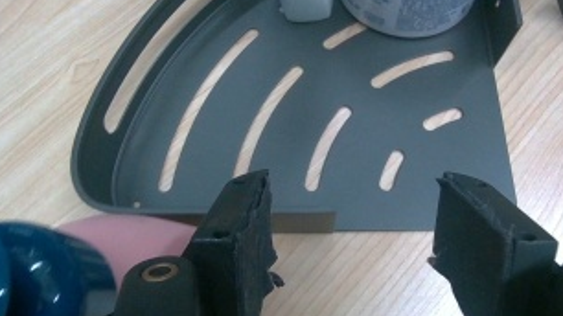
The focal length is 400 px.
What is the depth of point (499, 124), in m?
0.232
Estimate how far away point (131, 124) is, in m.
0.228
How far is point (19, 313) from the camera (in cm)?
6.7
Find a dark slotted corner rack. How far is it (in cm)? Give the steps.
Pixel: (118, 158)
Edges: (91, 101), (497, 101)
Size in the image = 497 − 91 = 406 px
True size ≈ 22.2 cm
Distance from the camera = focal length × true size / size in the image = 400 × 22.2 / 406 = 21.9 cm
